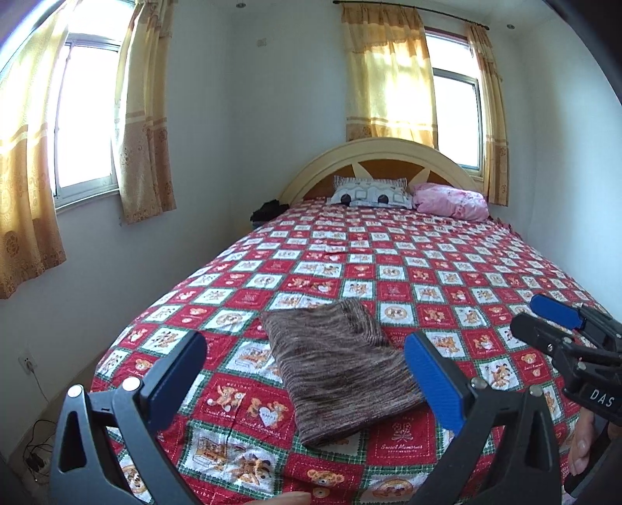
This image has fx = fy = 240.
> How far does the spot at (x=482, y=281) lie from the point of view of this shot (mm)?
573
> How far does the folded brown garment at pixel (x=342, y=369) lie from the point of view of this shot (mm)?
295
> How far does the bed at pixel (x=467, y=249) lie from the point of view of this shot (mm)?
825
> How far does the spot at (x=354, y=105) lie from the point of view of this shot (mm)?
1597
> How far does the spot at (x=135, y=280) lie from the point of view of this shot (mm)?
1136
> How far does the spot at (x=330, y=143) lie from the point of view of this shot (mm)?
1818
